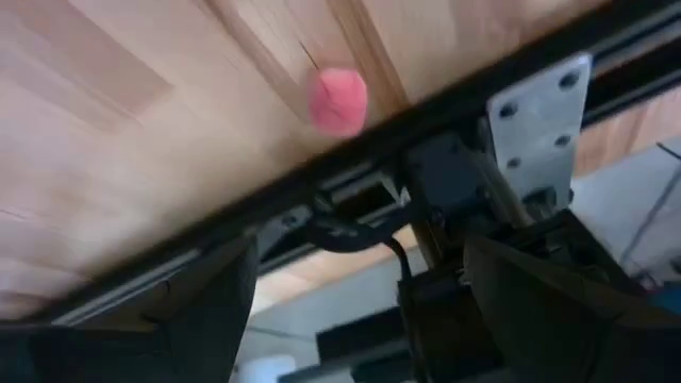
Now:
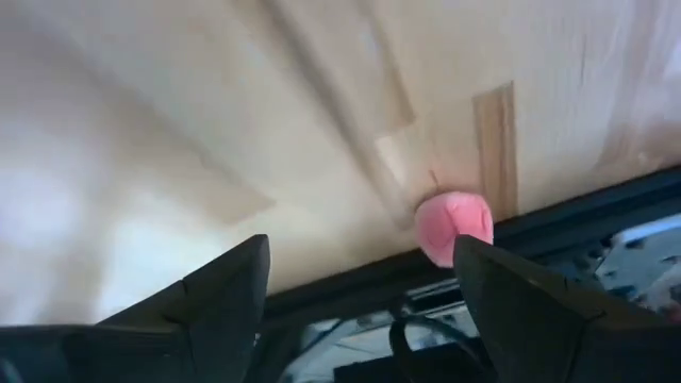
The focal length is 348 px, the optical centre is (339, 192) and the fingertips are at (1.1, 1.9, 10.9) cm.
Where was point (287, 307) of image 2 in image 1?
[224, 219]
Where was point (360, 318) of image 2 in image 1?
[283, 216]
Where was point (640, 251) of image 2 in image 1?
[513, 120]
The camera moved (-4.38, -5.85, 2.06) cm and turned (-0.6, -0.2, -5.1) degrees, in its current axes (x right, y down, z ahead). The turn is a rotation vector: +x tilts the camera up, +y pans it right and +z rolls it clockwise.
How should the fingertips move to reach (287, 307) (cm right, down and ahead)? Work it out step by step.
In image 1: (224, 219)
Lens distortion: small
Corrected for the turn = (224, 219) rotated by (0.6, 0.2, 5.1) degrees = (224, 205)
Parallax in y = 205 - 307 = -102 px
Pixels from centre = 205 - 192 = 13 px
Depth = (focal length · move down - pixels from centre · move ahead) / parallax = (348 · (-5.85) - 13 · 2.06) / (-102) = (-2035.8 - 26.78) / (-102) = -2062.58 / (-102) = 20.2 cm
Right of the camera = (x - centre x) · depth / focal length = (287 - 339) · 20.2 / 348 = -3.0 cm
Down from the camera = (y - centre y) · depth / focal length = (307 - 192) · 20.2 / 348 = 6.7 cm
Offset = (right, down, depth) - fingertips = (-3.0, 6.7, 20.2) - (1.1, 1.9, 10.9) = (-4.1, 4.8, 9.3) cm
If I closed now, would that point be between the fingertips? no
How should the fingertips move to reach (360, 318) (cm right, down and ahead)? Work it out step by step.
In image 1: (283, 216)
Lens distortion: small
Corrected for the turn = (283, 216) rotated by (0.6, 0.2, 5.1) degrees = (283, 207)
Parallax in y = 207 - 318 = -111 px
Pixels from centre = 207 - 192 = 15 px
Depth = (focal length · move down - pixels from centre · move ahead) / parallax = (348 · (-5.85) - 15 · 2.06) / (-111) = (-2035.8 - 30.9) / (-111) = -2066.7 / (-111) = 18.6 cm
Right of the camera = (x - centre x) · depth / focal length = (360 - 339) · 18.6 / 348 = 1.1 cm
Down from the camera = (y - centre y) · depth / focal length = (318 - 192) · 18.6 / 348 = 6.7 cm
Offset = (right, down, depth) - fingertips = (1.1, 6.7, 18.6) - (1.1, 1.9, 10.9) = (0.0, 4.8, 7.7) cm
If I closed now, would that point be between the fingertips? no
